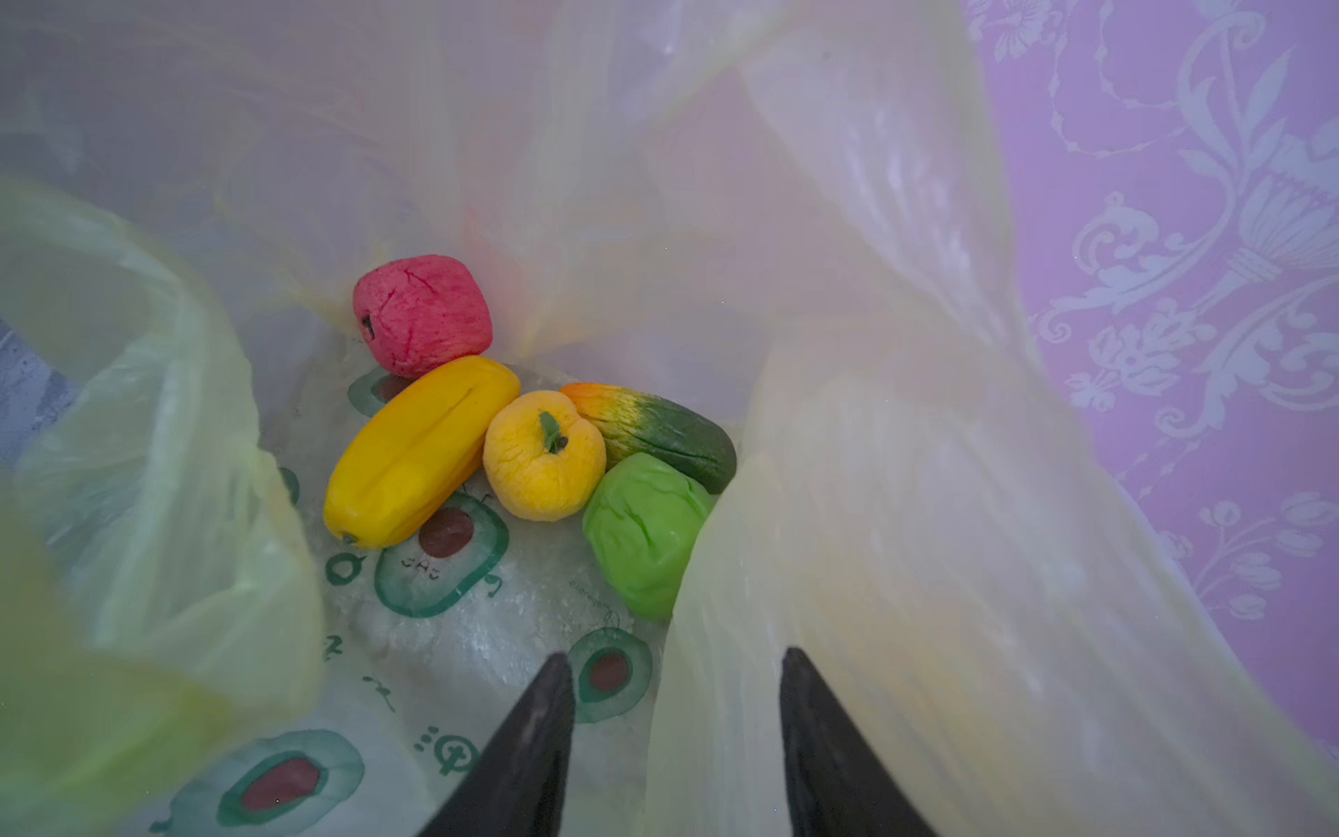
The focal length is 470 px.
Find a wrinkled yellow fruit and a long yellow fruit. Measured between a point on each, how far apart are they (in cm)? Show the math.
Wrinkled yellow fruit: at (541, 455), depth ≈ 24.0 cm
Long yellow fruit: at (415, 451), depth ≈ 23.1 cm
Offset across the image ≈ 6.0 cm
Depth offset = 24.0 − 23.1 = 0.9 cm
Straight-line distance = √(offset across the image² + depth offset²) = √(6.0² + 0.9²) = 6.1 cm
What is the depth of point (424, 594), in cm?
23.4
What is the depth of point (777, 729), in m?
0.184
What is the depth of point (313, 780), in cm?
13.6
